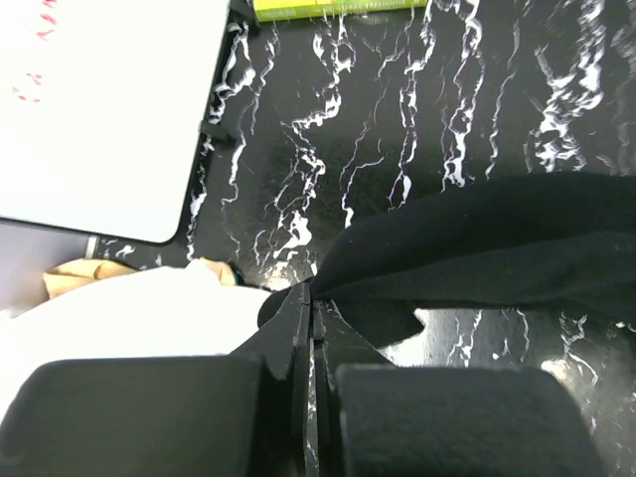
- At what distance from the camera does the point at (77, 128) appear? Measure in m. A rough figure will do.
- 0.33 m
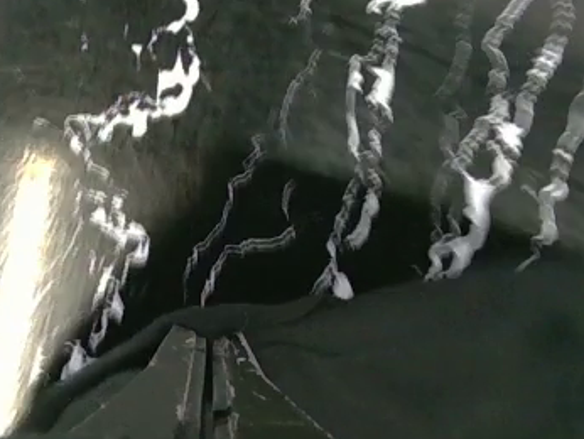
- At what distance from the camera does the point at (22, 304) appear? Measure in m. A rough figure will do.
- 0.29 m
